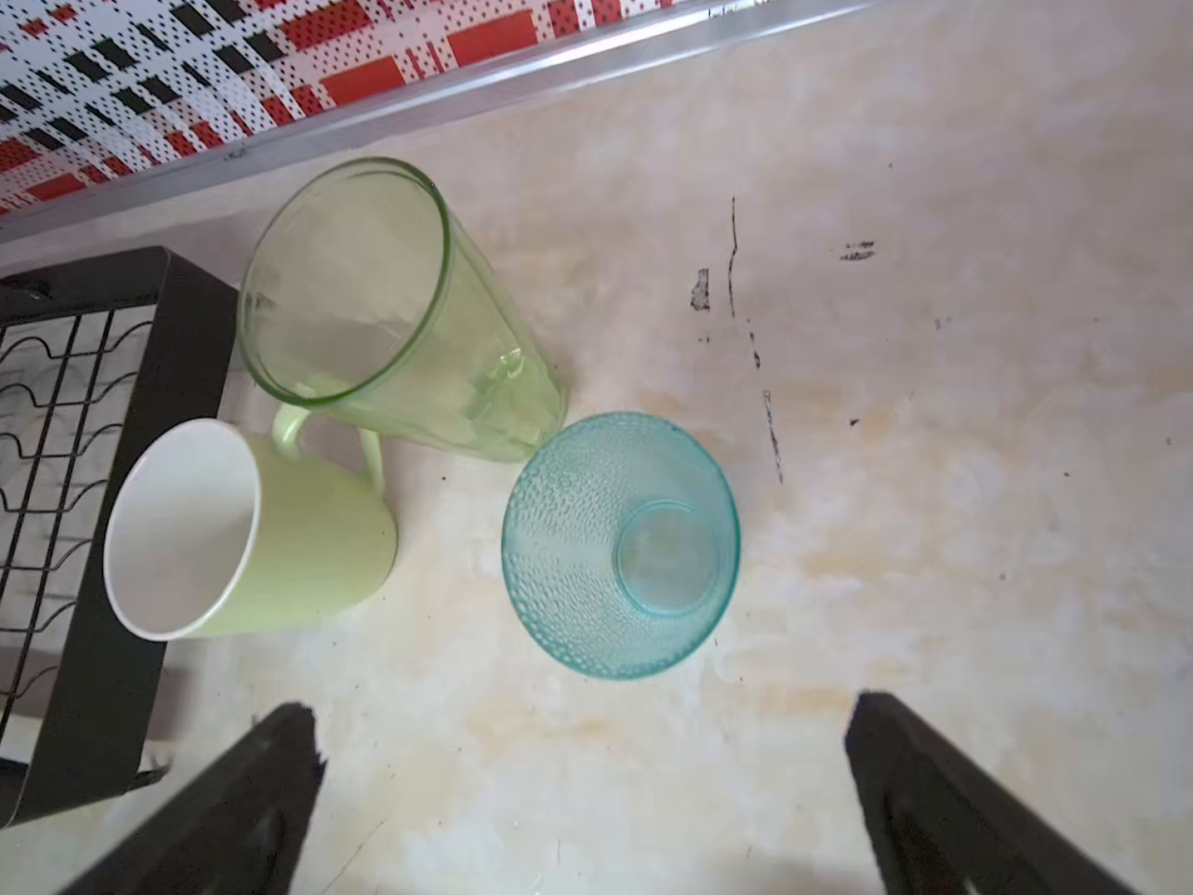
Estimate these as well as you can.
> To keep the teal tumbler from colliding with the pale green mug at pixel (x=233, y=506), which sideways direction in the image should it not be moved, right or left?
Left.
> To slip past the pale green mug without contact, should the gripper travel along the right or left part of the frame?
Right.
